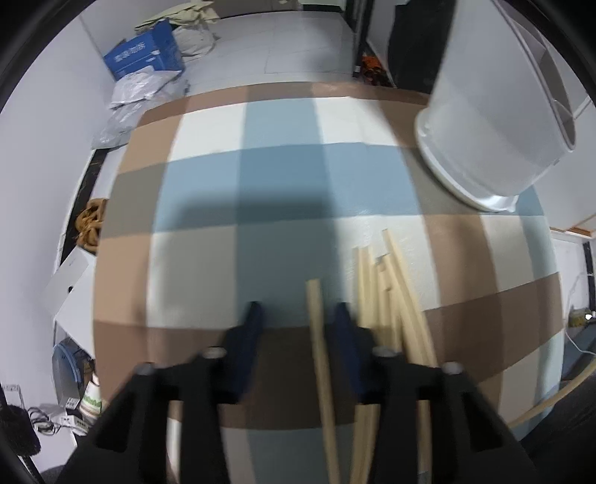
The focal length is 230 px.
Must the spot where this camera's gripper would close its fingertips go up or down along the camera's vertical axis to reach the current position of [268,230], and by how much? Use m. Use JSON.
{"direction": "up", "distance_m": 0.049}

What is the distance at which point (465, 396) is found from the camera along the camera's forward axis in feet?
0.161

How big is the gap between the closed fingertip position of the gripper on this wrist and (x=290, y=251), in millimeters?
36

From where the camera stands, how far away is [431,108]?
0.123 metres

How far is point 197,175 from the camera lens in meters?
0.149

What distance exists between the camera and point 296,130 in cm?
16.1

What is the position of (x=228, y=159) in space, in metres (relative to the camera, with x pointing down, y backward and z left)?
(-0.069, -0.153, 0.051)

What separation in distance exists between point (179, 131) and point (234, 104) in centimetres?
5.5

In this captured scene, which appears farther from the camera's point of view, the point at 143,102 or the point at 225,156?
the point at 143,102

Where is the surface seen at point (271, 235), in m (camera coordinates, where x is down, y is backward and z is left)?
(-0.011, -0.137, 0.016)

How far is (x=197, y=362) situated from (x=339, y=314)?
7.0cm

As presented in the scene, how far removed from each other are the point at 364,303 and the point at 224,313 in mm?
80

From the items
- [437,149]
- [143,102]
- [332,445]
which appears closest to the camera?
[332,445]

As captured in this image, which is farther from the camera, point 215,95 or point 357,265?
point 215,95

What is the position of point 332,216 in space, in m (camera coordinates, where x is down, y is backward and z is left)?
(-0.023, -0.140, -0.021)

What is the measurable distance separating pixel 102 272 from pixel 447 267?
249mm

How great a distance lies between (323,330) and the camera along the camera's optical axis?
12.1 centimetres

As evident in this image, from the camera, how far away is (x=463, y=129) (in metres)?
0.099

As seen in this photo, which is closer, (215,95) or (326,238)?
(326,238)

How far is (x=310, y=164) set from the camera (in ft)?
0.497

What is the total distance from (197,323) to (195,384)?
66mm

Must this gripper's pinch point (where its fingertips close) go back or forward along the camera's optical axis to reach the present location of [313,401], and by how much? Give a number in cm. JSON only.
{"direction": "back", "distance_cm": 2.1}

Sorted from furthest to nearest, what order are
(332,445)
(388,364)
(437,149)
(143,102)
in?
(143,102) > (437,149) > (332,445) > (388,364)

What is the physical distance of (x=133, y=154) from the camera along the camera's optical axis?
0.158 m

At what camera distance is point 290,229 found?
138mm

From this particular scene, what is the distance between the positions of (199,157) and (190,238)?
0.219 ft

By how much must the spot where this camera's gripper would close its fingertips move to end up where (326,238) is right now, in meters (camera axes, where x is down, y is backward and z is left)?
(-0.044, -0.006, -0.017)
